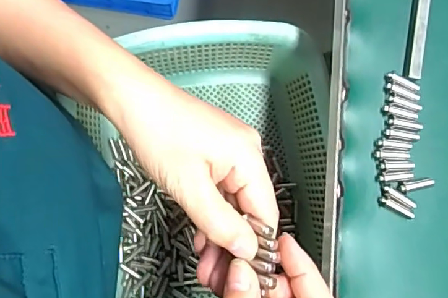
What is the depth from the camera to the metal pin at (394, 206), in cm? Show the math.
Opposite edges: (378, 198), (415, 217)
Actual span parallel to the image plane: about 2.5 cm
Span in pixels = sqrt((415 - 378)^2 + (217 - 198)^2) = 42 px
Focal length: about 460 px
Depth = focal length * actual span / span in pixels = 460 * 2.5 / 42 = 27.4 cm
